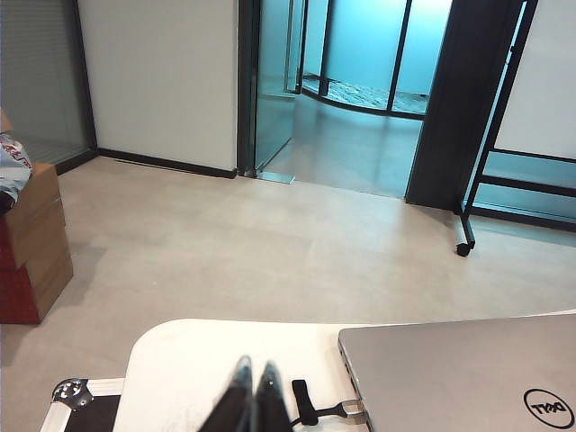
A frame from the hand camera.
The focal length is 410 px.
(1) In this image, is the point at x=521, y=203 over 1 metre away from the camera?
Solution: yes
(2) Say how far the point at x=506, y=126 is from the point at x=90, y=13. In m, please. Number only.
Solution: 2.25
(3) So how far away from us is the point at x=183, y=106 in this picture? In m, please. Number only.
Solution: 2.40
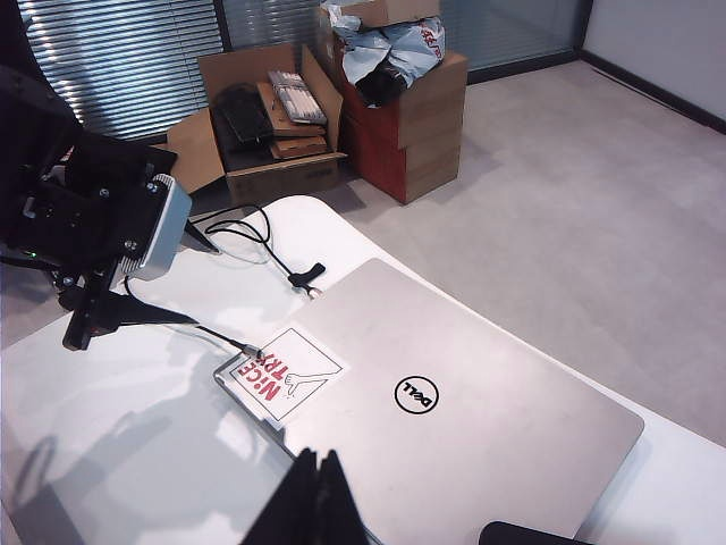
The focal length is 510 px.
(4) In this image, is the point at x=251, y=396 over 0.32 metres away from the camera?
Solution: yes
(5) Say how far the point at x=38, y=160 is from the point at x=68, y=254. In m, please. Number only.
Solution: 0.07
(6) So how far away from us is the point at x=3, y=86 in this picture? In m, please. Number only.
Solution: 0.33
